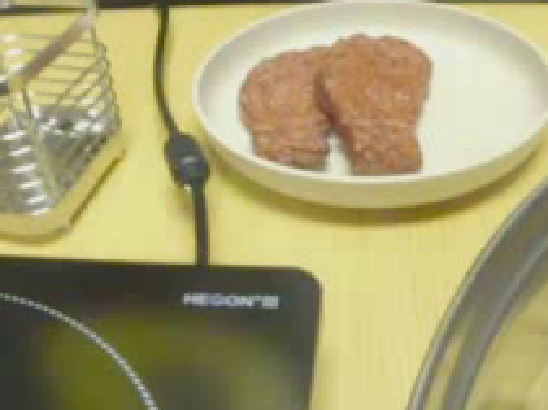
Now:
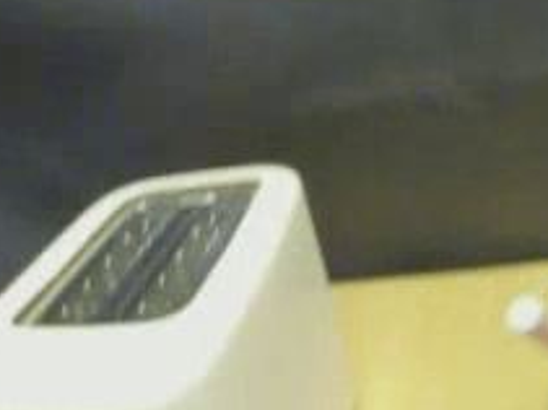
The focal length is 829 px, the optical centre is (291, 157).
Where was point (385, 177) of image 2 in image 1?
out of view
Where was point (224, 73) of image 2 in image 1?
out of view
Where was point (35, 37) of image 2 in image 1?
out of view
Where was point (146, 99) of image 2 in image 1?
out of view
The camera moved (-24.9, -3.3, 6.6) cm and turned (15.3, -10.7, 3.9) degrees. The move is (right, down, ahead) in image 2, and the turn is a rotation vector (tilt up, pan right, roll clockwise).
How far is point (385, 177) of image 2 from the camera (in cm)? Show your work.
Same point in image 1: out of view, so can't triangulate
Estimated depth ≈ 63.7 cm
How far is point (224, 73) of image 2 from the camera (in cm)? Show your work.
Same point in image 1: out of view, so can't triangulate
Estimated depth ≈ 61.8 cm
